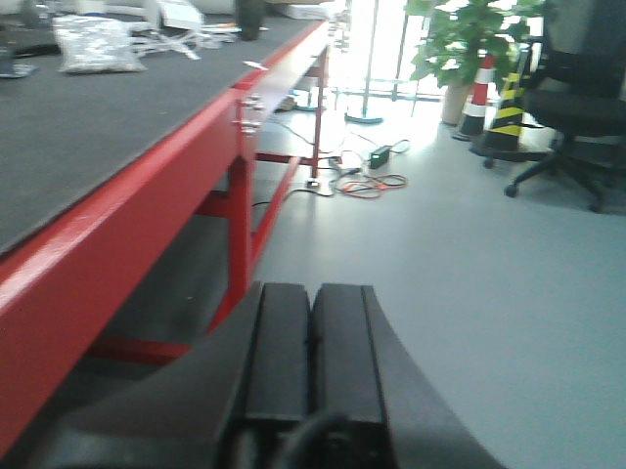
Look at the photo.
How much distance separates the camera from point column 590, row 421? Approximately 135.6 cm.
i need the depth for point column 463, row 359 149.8 cm or so.
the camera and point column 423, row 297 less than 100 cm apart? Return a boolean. False
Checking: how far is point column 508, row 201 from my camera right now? 223.4 cm.
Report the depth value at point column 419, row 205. 244.3 cm.
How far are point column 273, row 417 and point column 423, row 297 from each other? Around 175.6 cm, point to point.
